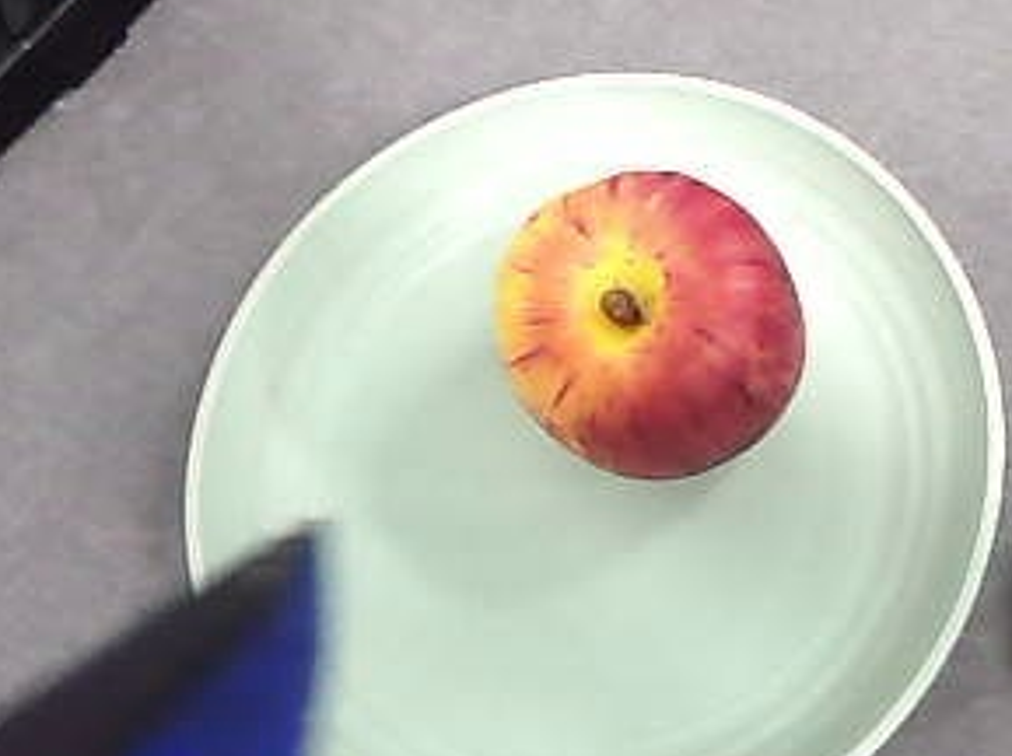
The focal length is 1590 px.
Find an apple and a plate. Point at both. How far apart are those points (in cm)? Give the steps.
Apple: at (646, 299), depth ≈ 37.0 cm
Plate: at (593, 673), depth ≈ 38.5 cm
Difference across the image ≈ 9.2 cm
Depth difference = 38.5 - 37.0 = 1.5 cm
Straight-line distance = sqrt(difference across the image^2 + depth difference^2) = sqrt(9.2^2 + 1.5^2) = 9.3 cm
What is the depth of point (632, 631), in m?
0.388
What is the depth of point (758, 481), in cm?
39.9
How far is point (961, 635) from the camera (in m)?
0.378
